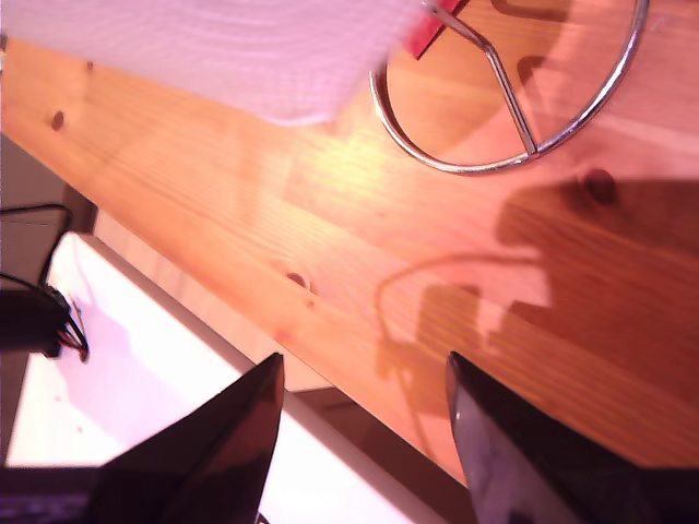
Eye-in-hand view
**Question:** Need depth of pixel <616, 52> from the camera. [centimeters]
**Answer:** Approximately 20.3 cm.

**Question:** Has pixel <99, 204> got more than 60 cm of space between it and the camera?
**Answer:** No.

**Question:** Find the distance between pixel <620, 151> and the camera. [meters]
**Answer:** Approximately 0.201 m.

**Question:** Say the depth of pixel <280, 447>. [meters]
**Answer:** Approximately 0.300 m.

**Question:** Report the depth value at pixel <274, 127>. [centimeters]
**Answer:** Approximately 32.6 cm.

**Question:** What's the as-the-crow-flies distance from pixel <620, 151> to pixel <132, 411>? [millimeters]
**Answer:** Approximately 399 mm.

